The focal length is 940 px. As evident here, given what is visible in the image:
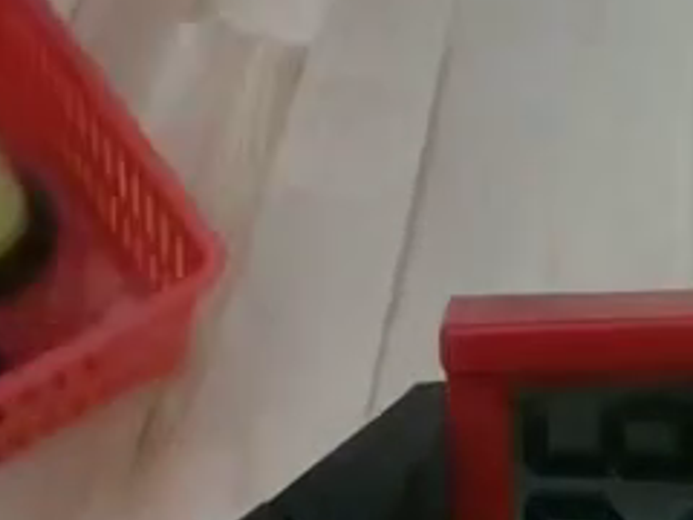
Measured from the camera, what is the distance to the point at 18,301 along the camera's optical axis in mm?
273

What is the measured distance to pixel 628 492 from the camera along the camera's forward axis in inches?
3.73

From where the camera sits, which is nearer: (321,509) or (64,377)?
(321,509)

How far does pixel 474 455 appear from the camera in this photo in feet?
0.314

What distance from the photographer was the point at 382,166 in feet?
0.975

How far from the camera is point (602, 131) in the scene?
0.998ft

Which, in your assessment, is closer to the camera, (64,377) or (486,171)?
(64,377)

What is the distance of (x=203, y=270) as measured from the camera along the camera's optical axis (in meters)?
0.212

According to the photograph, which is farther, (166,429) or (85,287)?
(85,287)

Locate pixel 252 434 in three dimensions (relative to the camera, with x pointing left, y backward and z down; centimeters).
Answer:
(2.3, -25.4, 4.6)

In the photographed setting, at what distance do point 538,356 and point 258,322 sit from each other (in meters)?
0.183

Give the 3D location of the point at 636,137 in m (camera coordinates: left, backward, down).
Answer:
(-0.097, -0.303, -0.041)

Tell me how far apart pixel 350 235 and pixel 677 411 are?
7.70 inches

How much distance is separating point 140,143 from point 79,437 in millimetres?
79

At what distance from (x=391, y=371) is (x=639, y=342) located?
0.568ft

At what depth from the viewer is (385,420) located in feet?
0.306

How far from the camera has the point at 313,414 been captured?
10.08 inches
